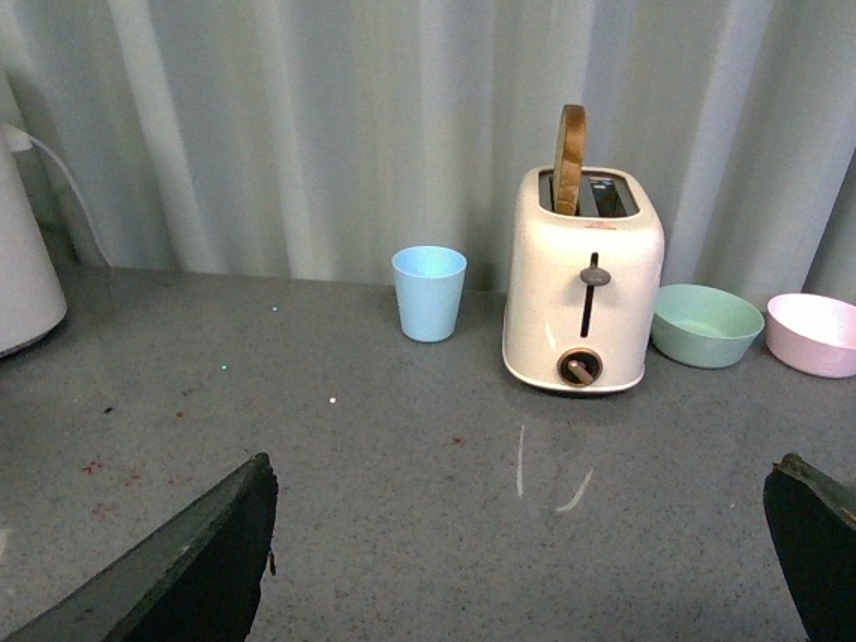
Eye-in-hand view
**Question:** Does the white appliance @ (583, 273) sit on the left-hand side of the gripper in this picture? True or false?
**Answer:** false

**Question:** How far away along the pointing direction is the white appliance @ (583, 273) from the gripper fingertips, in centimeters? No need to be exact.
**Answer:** 36 cm

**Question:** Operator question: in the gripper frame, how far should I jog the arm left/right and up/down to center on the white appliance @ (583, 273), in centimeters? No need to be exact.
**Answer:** right: 8 cm, down: 11 cm

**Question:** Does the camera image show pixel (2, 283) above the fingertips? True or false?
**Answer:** true

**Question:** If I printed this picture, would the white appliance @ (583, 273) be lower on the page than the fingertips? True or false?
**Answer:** false

